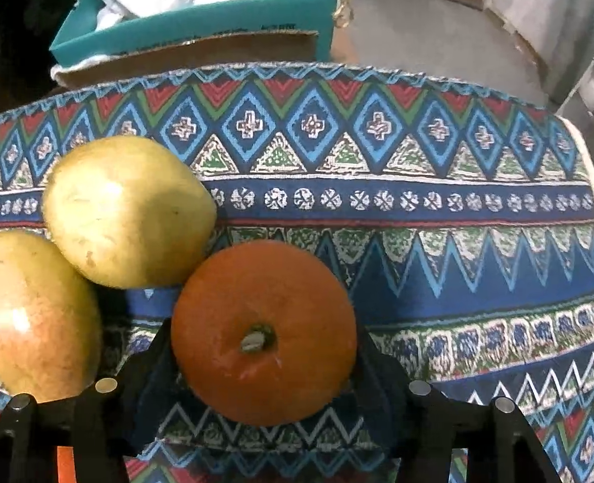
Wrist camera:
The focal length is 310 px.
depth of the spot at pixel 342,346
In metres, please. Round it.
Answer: 0.09
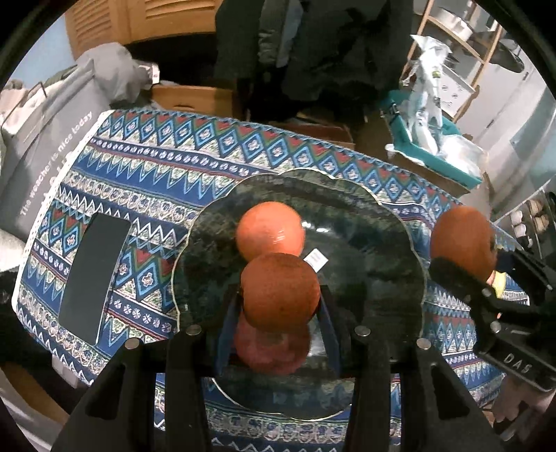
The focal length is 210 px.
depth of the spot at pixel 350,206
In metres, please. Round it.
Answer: 0.24
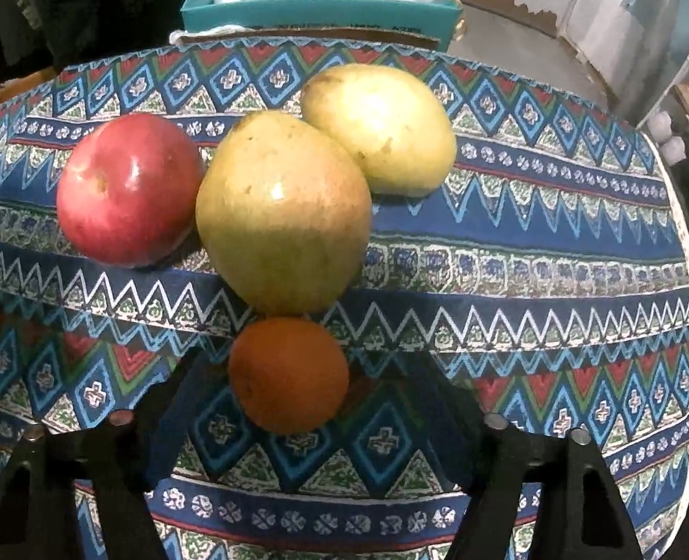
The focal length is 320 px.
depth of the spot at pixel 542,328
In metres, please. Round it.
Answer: 0.16
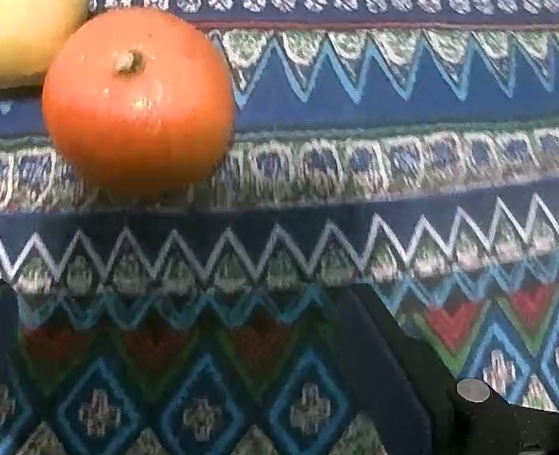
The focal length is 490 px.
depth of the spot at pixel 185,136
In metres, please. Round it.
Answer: 0.13
